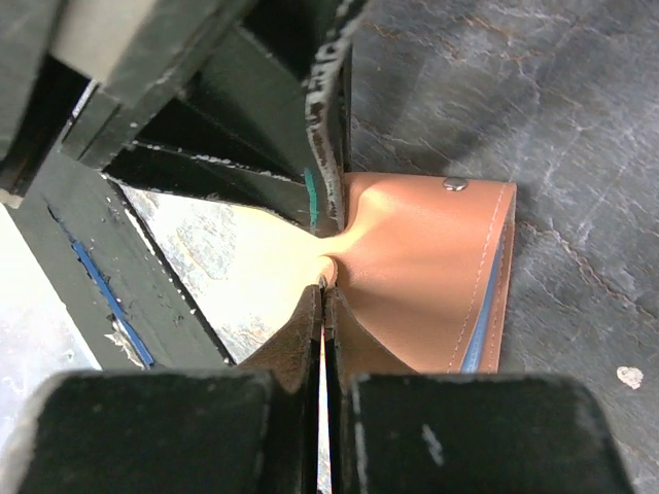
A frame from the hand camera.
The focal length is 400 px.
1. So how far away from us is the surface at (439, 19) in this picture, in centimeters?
I'd say 12.5 cm.
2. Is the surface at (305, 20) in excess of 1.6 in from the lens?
Yes
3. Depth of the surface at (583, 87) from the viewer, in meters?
Its depth is about 0.110 m.
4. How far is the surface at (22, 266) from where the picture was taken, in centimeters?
About 30.8 cm from the camera.
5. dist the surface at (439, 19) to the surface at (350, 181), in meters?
Somewhere around 0.057 m.
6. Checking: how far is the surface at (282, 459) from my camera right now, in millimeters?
Roughly 47 mm.
